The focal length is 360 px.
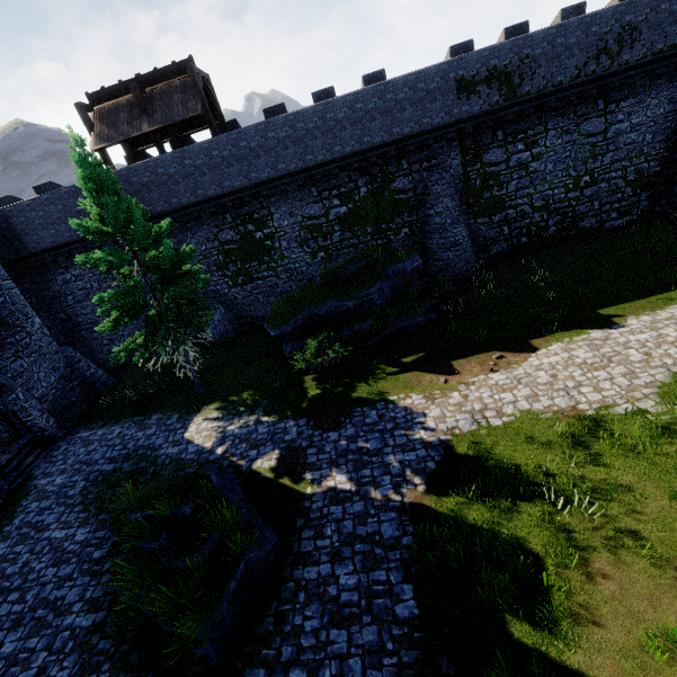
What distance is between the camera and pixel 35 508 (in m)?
12.5

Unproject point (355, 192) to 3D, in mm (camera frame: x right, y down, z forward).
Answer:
(906, -8020, 19572)

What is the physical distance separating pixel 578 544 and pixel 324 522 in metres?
5.35

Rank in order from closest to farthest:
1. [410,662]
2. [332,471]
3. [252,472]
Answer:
[410,662] → [332,471] → [252,472]

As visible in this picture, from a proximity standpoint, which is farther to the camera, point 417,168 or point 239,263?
point 239,263

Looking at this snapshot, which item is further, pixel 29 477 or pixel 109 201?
pixel 29 477

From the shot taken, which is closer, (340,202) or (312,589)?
(312,589)

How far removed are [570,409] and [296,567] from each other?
8289mm

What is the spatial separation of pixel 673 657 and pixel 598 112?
72.9ft

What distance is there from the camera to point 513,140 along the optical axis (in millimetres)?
18743

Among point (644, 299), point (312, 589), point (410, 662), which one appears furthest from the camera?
point (644, 299)

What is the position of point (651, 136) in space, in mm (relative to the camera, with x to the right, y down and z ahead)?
(16282, -10521, 18978)

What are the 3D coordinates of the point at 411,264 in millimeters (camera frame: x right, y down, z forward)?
(3535, -3627, 17512)

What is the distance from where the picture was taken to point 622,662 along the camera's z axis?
5577mm

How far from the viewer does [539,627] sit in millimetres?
6257

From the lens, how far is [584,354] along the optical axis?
1199cm

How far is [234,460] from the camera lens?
1196 centimetres

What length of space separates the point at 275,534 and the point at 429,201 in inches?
689

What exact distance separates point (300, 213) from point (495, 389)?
1392 centimetres

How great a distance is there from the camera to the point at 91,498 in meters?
12.5

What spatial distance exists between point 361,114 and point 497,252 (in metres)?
10.9

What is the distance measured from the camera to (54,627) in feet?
28.1

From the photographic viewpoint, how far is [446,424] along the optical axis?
431 inches
